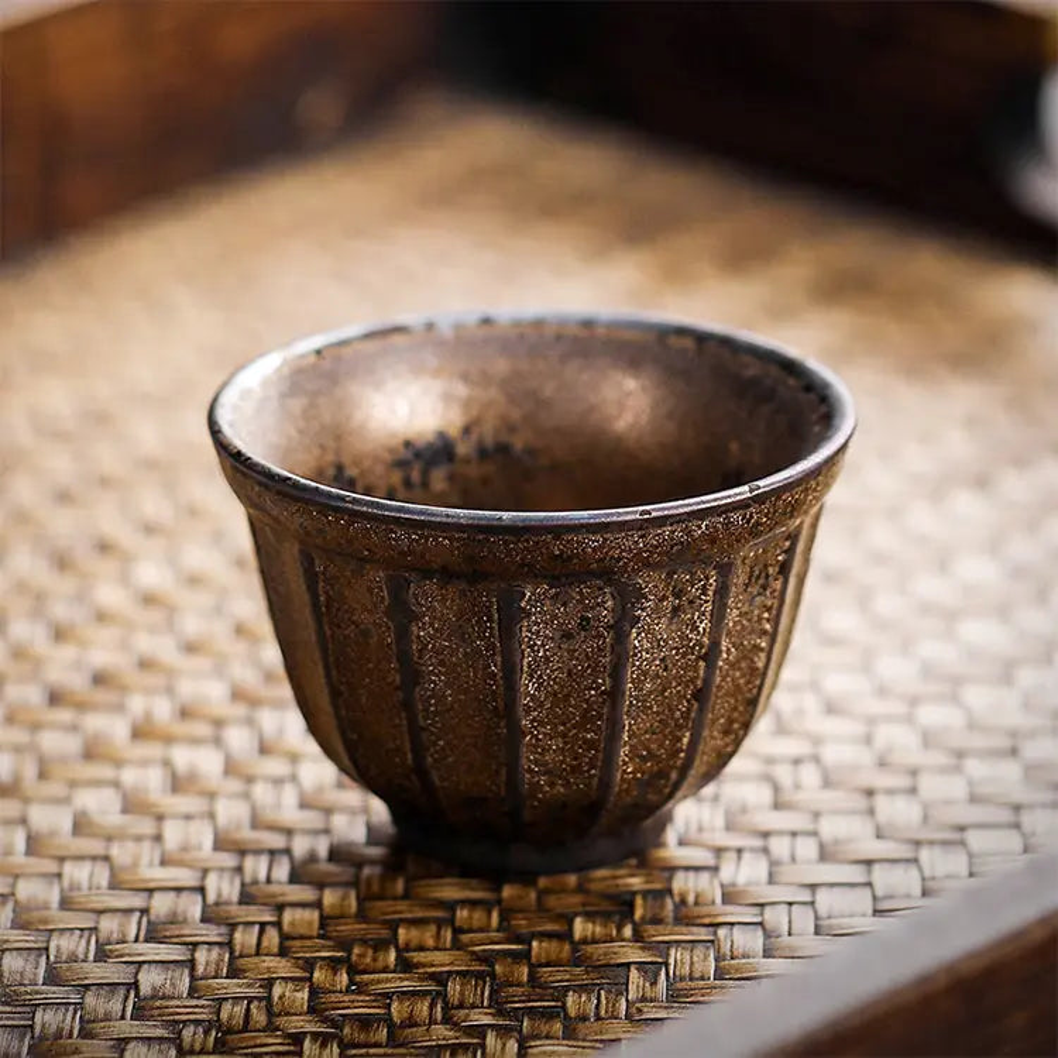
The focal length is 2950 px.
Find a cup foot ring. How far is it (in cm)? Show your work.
Position in the image: (524, 851)
Opposite edges: (402, 842), (656, 842)
Apparent size = 656 - 402 = 254 px
Actual size ~ 3.0 cm
Depth = focal length * actual size / apparent size = 2950 * 3.0 / 254 = 34.8 cm
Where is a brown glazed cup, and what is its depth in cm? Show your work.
Position in the image: (532, 564)
Opposite edges: (261, 564), (809, 553)
Apparent size = sqrt((809 - 261)**2 + (564 - 553)**2) = 548 px
Actual size ~ 6.1 cm
Depth = focal length * actual size / apparent size = 2950 * 6.1 / 548 = 32.8 cm
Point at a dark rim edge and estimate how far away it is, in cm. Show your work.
Position in the image: (536, 521)
Opposite edges: (209, 425), (852, 419)
Apparent size = sqrt((852 - 209)**2 + (425 - 419)**2) = 643 px
Actual size ~ 7.0 cm
Depth = focal length * actual size / apparent size = 2950 * 7.0 / 643 = 32.1 cm
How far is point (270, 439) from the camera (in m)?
0.34
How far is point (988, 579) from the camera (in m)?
0.43
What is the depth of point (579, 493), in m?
0.36
